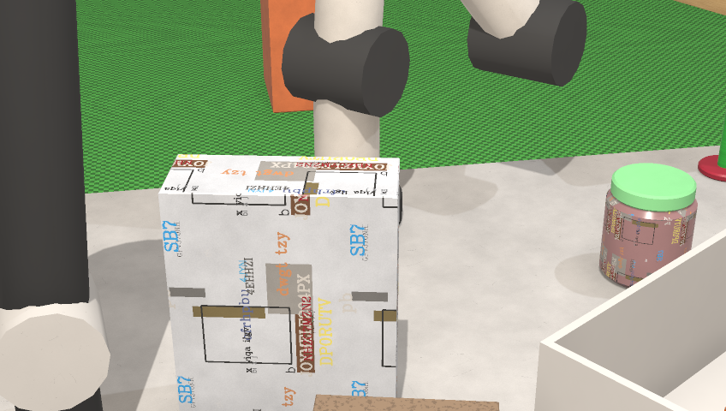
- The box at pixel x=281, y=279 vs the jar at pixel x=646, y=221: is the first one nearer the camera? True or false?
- True.
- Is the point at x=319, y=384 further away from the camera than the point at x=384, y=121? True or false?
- False.
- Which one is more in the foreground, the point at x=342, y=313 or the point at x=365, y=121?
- The point at x=342, y=313.
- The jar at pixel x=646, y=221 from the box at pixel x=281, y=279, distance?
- 360 millimeters.
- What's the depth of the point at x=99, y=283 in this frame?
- 987 millimeters.
